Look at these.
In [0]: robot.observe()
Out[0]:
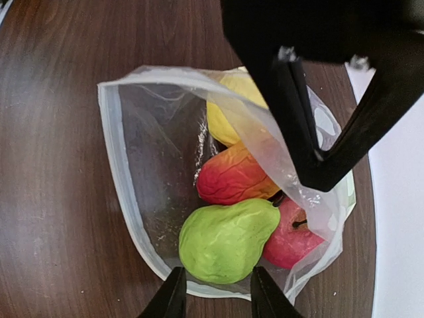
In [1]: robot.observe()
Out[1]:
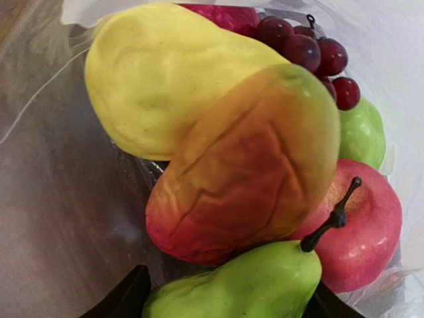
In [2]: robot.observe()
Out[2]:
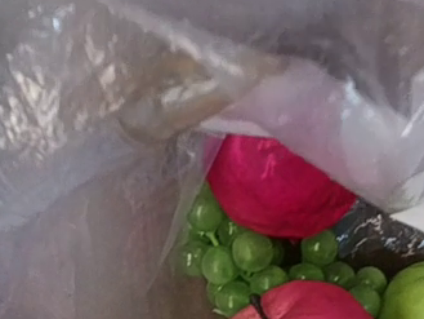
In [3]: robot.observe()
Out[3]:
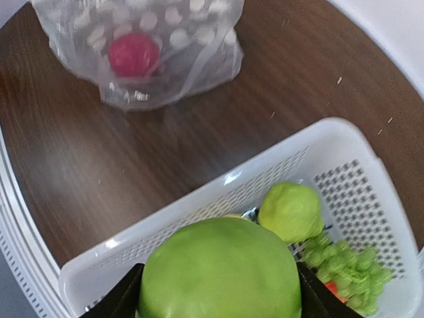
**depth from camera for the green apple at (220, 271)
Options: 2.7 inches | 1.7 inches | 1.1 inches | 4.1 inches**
2.7 inches

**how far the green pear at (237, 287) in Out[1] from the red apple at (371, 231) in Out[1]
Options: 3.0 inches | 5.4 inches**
3.0 inches

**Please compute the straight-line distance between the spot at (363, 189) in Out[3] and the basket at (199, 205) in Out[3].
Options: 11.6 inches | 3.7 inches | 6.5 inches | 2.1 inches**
6.5 inches

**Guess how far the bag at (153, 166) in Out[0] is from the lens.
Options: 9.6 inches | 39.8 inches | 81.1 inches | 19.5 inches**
9.6 inches

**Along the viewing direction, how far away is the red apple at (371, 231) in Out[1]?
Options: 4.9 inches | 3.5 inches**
3.5 inches

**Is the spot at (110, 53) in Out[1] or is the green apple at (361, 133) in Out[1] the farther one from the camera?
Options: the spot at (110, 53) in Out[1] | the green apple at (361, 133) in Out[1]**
the green apple at (361, 133) in Out[1]

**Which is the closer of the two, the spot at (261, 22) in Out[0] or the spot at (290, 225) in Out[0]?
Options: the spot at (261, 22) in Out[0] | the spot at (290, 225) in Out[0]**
the spot at (261, 22) in Out[0]

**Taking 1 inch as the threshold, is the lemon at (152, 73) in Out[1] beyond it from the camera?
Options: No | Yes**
Yes

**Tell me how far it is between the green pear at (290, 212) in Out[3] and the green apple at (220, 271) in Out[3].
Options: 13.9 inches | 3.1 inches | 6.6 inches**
6.6 inches

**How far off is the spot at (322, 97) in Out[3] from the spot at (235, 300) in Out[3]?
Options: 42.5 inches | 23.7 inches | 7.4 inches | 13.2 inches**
13.2 inches

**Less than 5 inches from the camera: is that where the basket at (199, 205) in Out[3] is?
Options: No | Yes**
No

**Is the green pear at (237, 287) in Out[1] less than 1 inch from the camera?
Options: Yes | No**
No

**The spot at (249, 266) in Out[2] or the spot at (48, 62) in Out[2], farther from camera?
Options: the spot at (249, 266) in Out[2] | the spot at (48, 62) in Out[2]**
the spot at (48, 62) in Out[2]

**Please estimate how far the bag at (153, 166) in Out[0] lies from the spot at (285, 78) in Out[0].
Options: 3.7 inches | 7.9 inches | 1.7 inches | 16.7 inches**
7.9 inches

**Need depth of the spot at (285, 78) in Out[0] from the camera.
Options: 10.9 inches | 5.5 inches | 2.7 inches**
2.7 inches

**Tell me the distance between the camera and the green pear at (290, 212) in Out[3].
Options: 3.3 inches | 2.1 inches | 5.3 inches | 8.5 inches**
8.5 inches

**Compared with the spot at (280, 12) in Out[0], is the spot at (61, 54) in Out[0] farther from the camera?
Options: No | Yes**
Yes

